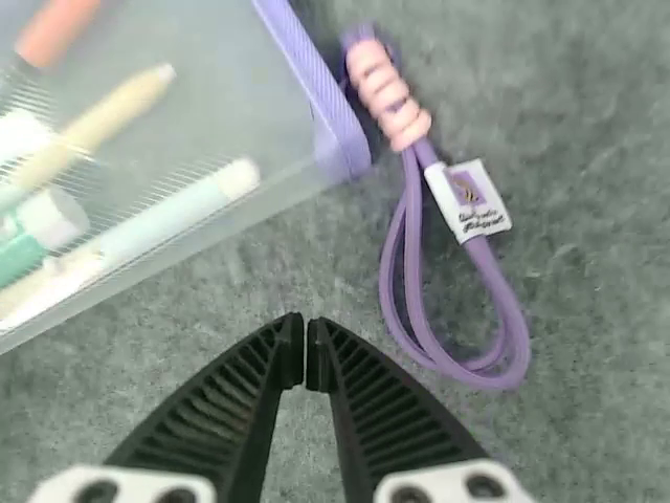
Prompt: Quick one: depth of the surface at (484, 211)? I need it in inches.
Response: Approx. 6.8 in.

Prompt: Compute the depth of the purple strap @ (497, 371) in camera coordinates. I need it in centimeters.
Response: Approx. 17.4 cm.

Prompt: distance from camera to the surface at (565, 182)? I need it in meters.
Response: Approx. 0.181 m.

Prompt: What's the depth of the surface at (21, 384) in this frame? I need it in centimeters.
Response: Approx. 17.8 cm.

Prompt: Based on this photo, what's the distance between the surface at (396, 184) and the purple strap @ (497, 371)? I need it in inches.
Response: Approx. 3.1 in.

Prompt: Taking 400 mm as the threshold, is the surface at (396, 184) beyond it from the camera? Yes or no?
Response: No.

